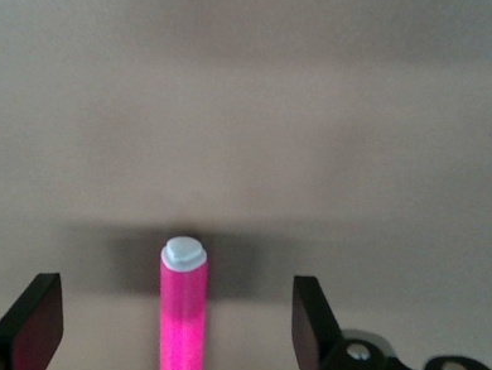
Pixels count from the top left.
the magenta pen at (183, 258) sideways correction (cm)	right by 0.1
the magenta pen depth (cm)	15.9
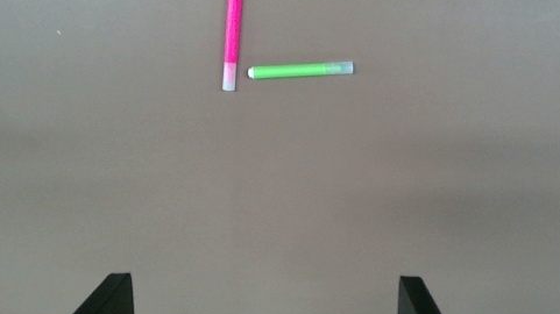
the lime green pen sideways correction (cm)	right by 4.9
the lime green pen depth (cm)	57.6
